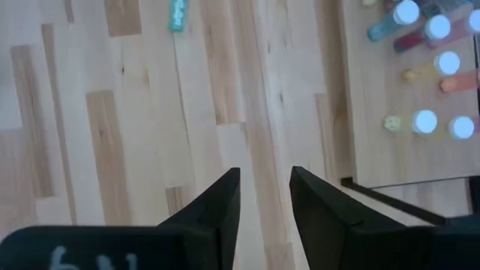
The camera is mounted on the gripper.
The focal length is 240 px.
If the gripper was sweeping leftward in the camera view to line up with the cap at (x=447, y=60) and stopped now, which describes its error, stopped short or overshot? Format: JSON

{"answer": "overshot"}

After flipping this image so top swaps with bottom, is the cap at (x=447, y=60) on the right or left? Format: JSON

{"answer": "right"}

